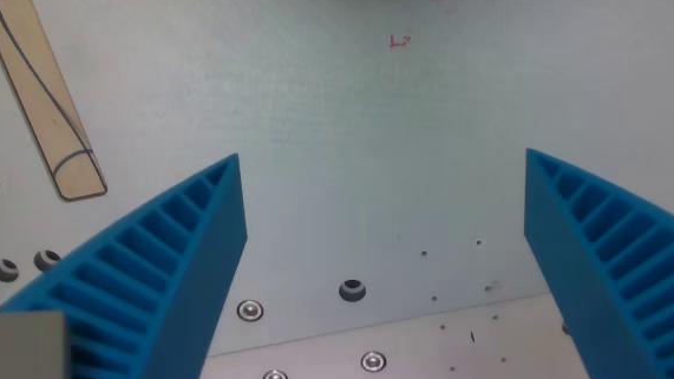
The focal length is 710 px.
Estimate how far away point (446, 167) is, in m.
0.500
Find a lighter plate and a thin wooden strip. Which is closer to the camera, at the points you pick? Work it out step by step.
Lighter plate: pixel (385, 353), depth ~ 58.0 cm
Thin wooden strip: pixel (37, 80), depth ~ 46.4 cm
Comparison: 46.4 < 58.0
Answer: thin wooden strip
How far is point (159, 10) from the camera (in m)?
0.444
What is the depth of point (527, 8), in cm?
44.7
